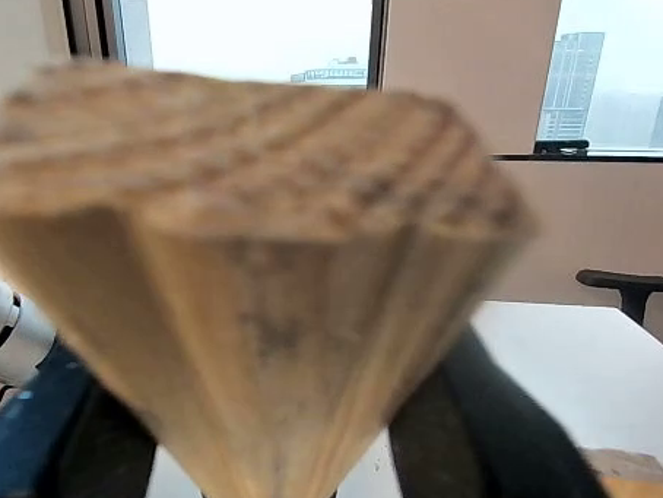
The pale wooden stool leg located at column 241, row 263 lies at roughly 1.9 inches from the camera.
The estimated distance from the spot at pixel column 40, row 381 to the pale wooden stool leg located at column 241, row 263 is 1.5 inches.
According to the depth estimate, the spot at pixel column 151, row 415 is 2.6 inches from the camera.
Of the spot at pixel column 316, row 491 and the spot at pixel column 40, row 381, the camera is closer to the spot at pixel column 40, row 381.
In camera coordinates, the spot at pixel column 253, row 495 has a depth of 3.4 inches.
